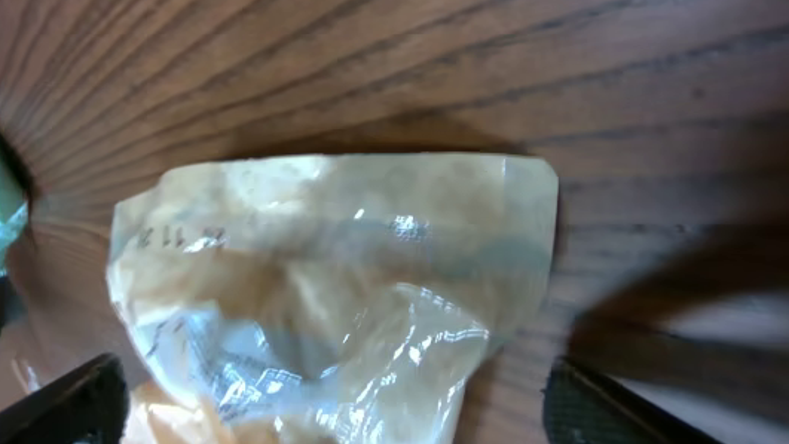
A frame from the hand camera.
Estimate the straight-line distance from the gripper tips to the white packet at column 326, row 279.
2.4 cm
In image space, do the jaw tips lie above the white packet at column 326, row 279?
no
